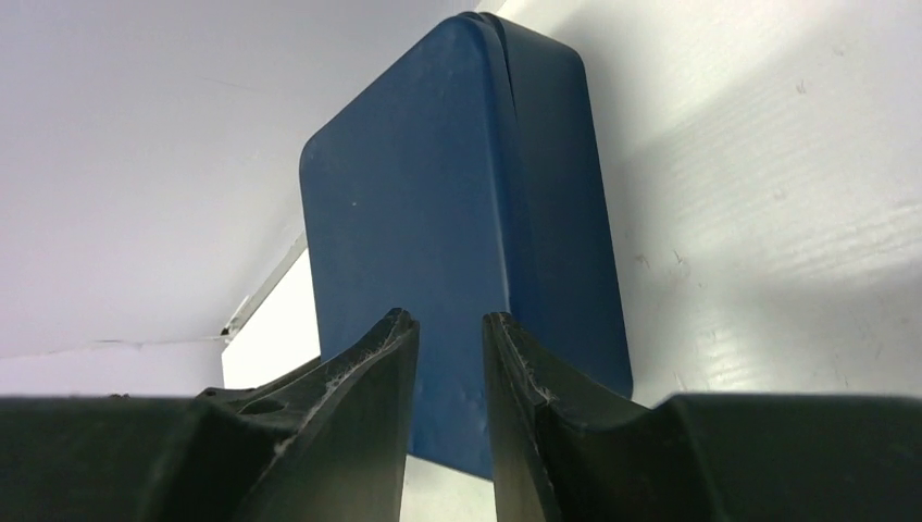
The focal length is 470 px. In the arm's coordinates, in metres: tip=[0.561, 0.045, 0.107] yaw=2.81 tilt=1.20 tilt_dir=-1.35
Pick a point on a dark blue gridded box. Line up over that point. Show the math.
Dark blue gridded box: at (456, 216)
Going straight down, the gripper lands at: (560, 312)
Error right in the picture ≈ -0.032 m
Error up in the picture ≈ 0.039 m
Picture right, in the arm's axes = (cos(yaw), sin(yaw)) = (cos(2.81), sin(2.81)) = (-0.946, 0.326)
Picture up, in the arm's axes = (-sin(yaw), cos(yaw)) = (-0.326, -0.946)
Move = error right * picture right + error up * picture up = -0.032 * (-0.946, 0.326) + 0.039 * (-0.326, -0.946) = (0.018, -0.047) m
Target = tip + move = (0.561, 0.045) + (0.018, -0.047) = (0.579, -0.002) m
Length of the move = sqrt(0.018^2 + (-0.047)^2) = 0.050 m
Lined up before moving (within 0.02 m)? 0.050 >= 0.02, so no
